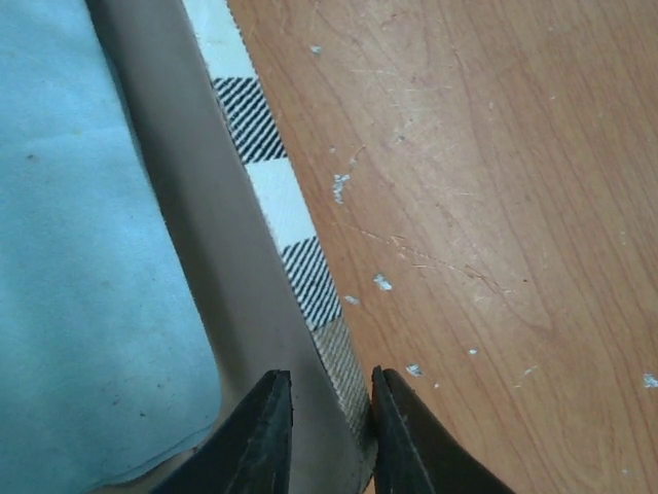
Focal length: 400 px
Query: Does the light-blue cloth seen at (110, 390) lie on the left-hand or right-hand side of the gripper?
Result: Left
